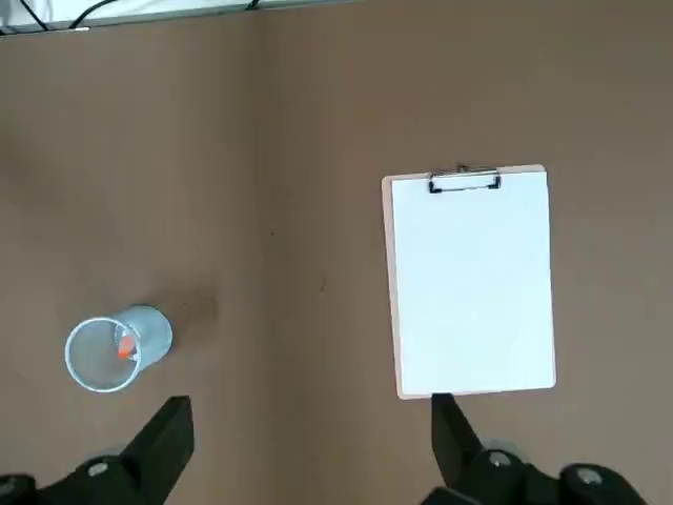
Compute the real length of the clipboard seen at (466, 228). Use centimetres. 31.9 cm or so.
